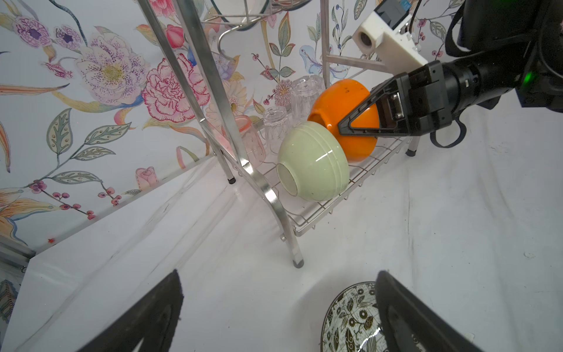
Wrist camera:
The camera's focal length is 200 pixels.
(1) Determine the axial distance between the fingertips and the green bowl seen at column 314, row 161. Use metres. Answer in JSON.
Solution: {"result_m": 0.166}
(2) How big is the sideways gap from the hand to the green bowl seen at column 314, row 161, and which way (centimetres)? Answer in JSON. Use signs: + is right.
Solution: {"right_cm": 4.8}
